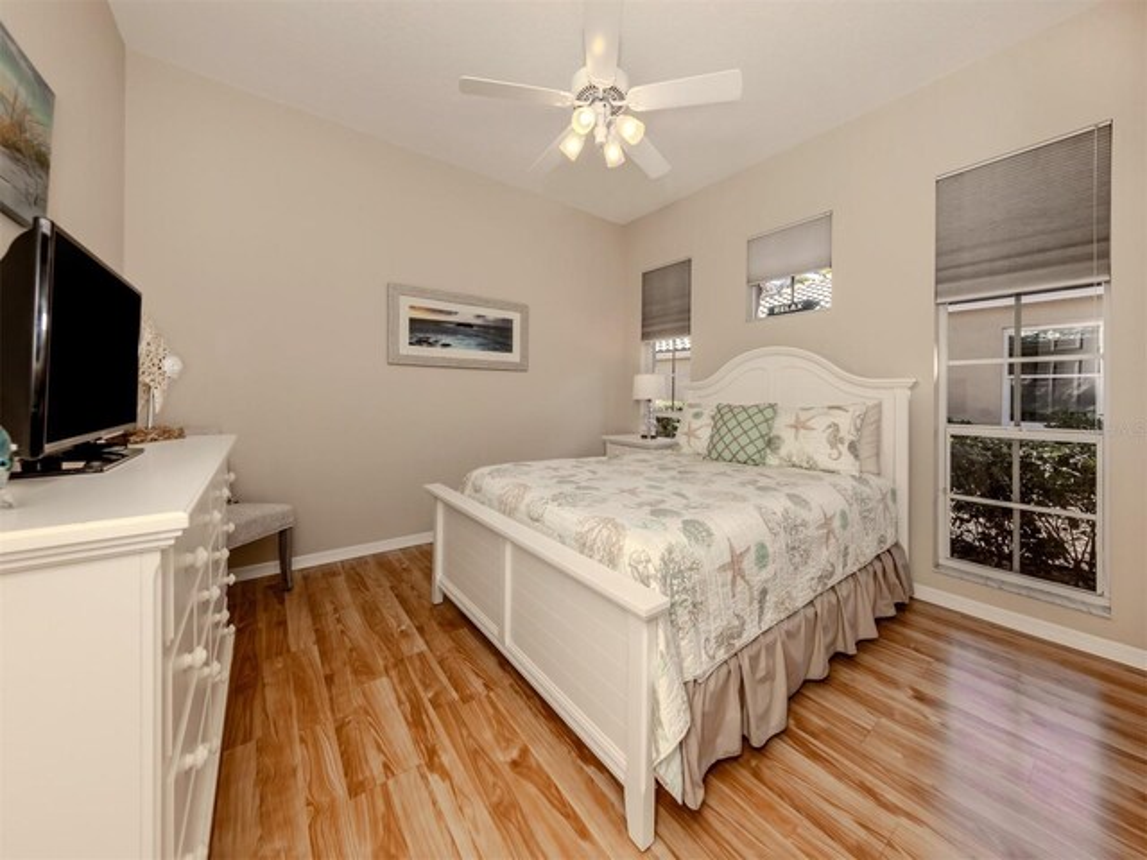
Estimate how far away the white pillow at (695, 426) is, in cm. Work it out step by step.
Opposite edges: (699, 403), (690, 454)
Actual span ≈ 35.7 cm
Span in the image = √((699 − 690)² + (454 − 403)²) = 52 px
Focal length ≈ 460 px
Depth = focal length × actual span ÷ span in the image = 460 × 35.7 ÷ 52 = 315.8 cm
